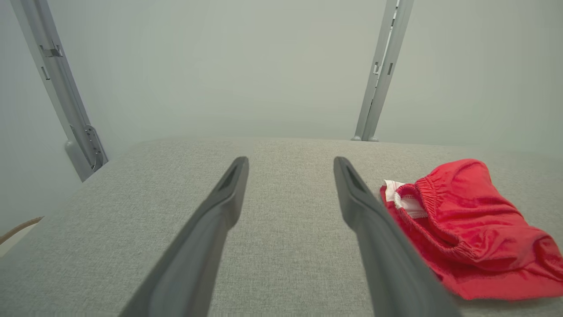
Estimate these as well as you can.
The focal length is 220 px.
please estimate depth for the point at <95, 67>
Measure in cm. 66.0 centimeters
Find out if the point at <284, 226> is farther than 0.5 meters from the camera No
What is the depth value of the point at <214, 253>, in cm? 6.7 centimeters
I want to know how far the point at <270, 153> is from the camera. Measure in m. 0.406 meters
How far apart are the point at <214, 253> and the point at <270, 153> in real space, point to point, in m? 0.340 meters
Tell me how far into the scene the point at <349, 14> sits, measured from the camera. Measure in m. 0.596 meters
